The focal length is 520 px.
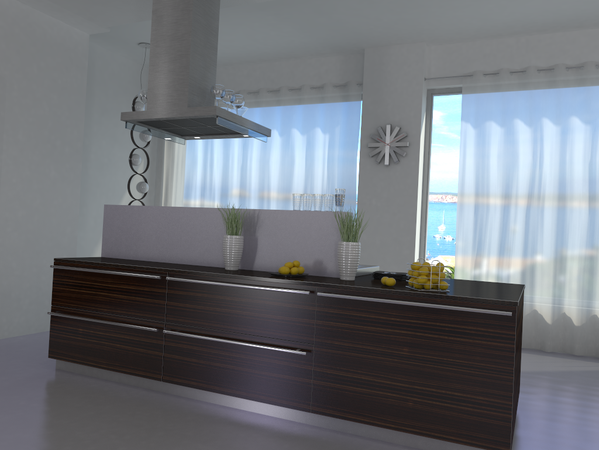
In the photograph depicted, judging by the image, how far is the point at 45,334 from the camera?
5183 mm

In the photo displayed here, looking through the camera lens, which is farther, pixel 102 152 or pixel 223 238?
pixel 102 152

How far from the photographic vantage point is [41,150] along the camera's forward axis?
5219 millimetres

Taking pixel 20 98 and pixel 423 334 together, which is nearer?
pixel 423 334

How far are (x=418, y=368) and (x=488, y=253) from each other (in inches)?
137

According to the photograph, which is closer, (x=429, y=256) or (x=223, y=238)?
(x=223, y=238)

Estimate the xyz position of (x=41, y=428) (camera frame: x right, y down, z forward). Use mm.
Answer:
(-1415, 1113, 2848)

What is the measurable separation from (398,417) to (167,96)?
301 cm

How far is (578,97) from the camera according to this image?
219 inches

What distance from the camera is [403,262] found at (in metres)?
6.21

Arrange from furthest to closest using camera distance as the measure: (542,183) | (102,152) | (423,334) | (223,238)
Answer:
(102,152) → (542,183) → (223,238) → (423,334)

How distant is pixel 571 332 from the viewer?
5.50 meters

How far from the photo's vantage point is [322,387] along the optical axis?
3.02 m

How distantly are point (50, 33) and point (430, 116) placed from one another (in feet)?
14.2

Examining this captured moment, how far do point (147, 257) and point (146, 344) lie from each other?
862 mm

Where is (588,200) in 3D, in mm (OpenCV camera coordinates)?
(3039, -255, 5451)

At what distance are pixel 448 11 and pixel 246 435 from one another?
455 centimetres

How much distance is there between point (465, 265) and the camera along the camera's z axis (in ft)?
19.6

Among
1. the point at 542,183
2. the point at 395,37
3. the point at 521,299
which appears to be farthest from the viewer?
the point at 395,37

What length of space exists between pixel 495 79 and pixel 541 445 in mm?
4249

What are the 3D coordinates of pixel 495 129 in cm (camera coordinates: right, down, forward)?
(223, -109, 591)

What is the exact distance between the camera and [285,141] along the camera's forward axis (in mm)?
7002

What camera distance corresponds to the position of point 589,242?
17.9ft
